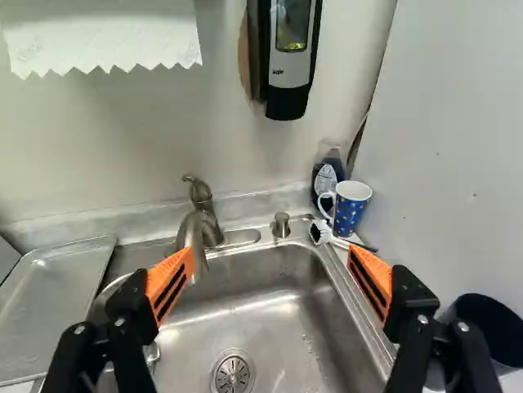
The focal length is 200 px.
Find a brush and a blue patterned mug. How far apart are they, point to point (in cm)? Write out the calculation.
Brush: at (320, 232), depth: about 50.9 cm
Blue patterned mug: at (349, 209), depth: about 48.6 cm
Offset in the image plane: about 9.0 cm
Depth offset = 50.9 - 48.6 = 2.3 cm
Total distance = sqrt(offset in the image plane^2 + depth offset^2) = sqrt(9.0^2 + 2.3^2) = 9.3 cm
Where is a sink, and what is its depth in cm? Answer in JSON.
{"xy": [282, 328], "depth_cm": 56.0}
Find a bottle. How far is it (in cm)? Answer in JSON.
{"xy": [329, 173], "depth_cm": 52.3}
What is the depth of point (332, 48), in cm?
41.5
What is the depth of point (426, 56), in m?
0.32
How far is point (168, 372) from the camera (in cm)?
48.4
